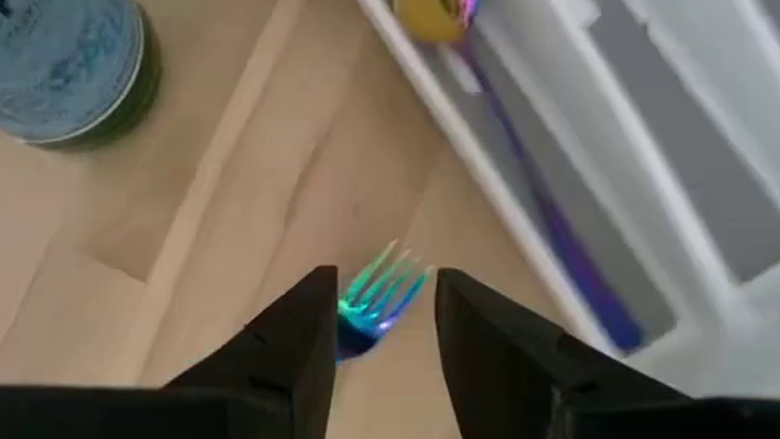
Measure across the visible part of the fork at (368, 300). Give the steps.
Real span ≈ 2.4 cm
Endpoints: (348, 285), (395, 322)
Apparent span = sqrt((395 - 348)^2 + (322 - 285)^2) = 60 px
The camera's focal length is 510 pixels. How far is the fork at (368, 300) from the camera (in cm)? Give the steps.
Distance from the camera = focal length * real span / apparent span = 510 * 2.4 / 60 = 20.4 cm
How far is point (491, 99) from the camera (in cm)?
20.8
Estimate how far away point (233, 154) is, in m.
0.219
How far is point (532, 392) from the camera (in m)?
0.063
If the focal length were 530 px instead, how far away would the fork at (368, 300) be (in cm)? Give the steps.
Distance from the camera = focal length * real span / apparent span = 530 * 2.4 / 60 = 21.2 cm
